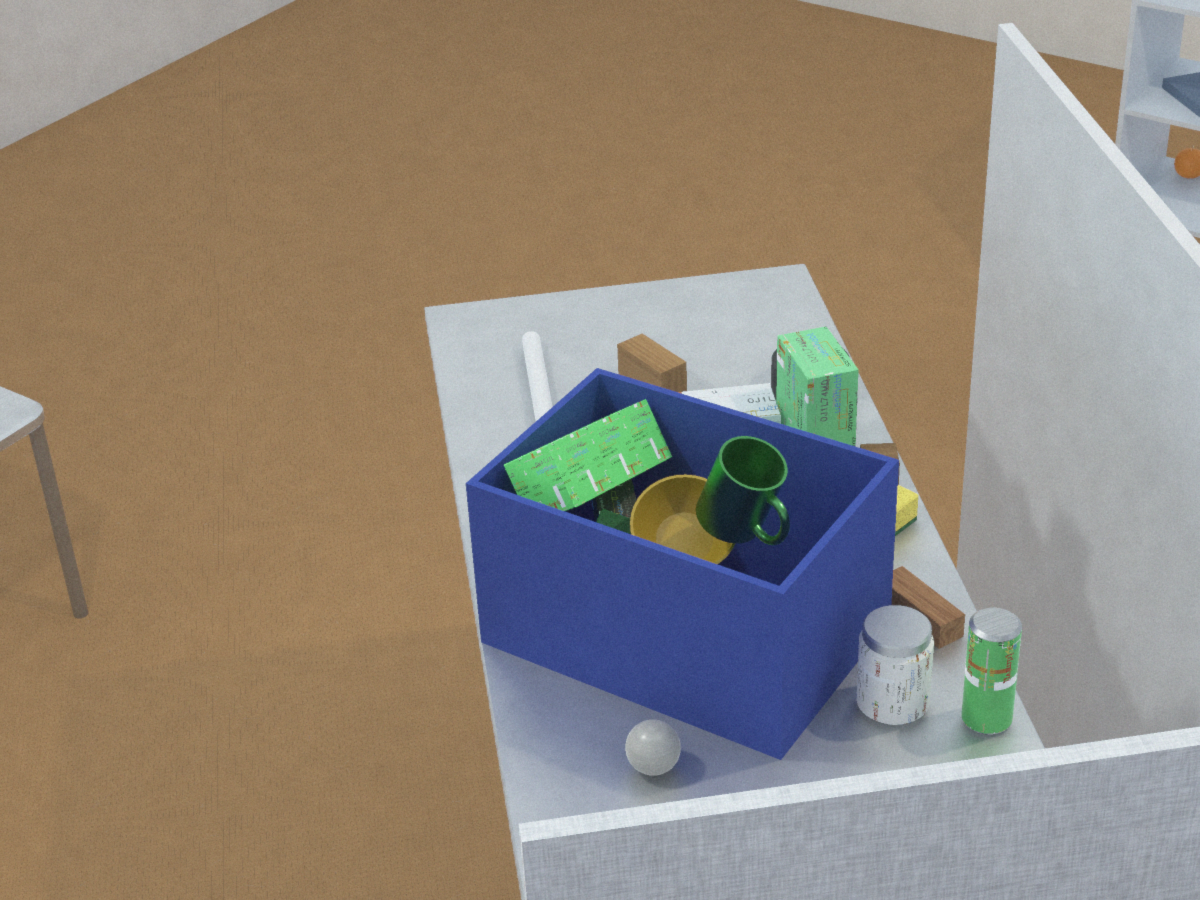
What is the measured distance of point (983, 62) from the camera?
5.629 meters

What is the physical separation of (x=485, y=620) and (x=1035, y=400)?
0.975 meters

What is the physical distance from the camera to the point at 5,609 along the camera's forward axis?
377.5 cm

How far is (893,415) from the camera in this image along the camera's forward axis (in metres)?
4.189

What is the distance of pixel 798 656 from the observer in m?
2.023

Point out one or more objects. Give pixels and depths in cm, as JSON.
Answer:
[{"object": "box", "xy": [817, 385], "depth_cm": 236.4}, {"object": "ball", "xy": [653, 747], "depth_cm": 201.9}]

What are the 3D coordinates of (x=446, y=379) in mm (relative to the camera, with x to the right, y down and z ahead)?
(-207, -95, 2694)

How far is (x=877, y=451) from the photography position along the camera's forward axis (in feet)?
7.999

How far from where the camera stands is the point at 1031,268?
2.747m

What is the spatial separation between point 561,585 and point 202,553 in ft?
6.321

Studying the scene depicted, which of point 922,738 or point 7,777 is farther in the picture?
point 7,777

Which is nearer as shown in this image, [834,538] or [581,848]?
[581,848]

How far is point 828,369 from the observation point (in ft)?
7.776

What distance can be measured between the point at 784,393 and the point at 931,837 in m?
0.927

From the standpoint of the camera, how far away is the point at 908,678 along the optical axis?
2058mm

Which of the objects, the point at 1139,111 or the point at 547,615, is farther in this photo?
the point at 1139,111

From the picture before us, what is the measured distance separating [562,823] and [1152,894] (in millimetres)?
523

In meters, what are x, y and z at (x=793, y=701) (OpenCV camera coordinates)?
(0.198, 0.258, 2.048)
